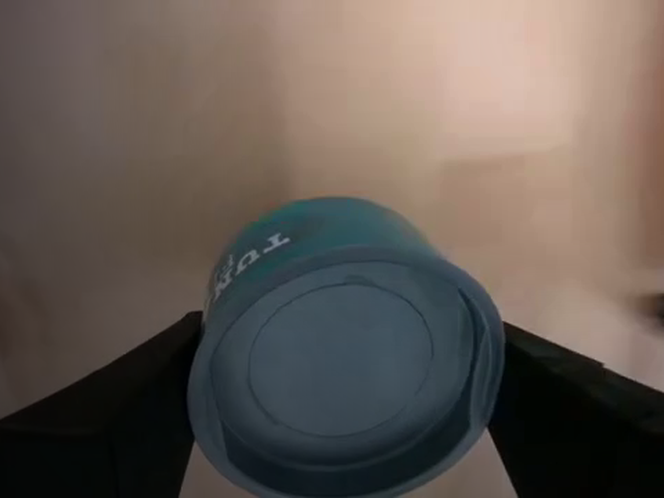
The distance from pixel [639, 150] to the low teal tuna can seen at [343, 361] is 12.9 centimetres.
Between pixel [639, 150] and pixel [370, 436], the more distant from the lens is pixel [639, 150].
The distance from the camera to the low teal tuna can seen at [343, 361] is 9.2 centimetres.
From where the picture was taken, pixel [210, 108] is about 12.1 centimetres away.
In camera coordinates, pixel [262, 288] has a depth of 7.5 centimetres.
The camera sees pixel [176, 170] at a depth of 12.4 centimetres.
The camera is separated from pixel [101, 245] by 12.7 centimetres.
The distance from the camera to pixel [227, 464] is 8.6 centimetres.
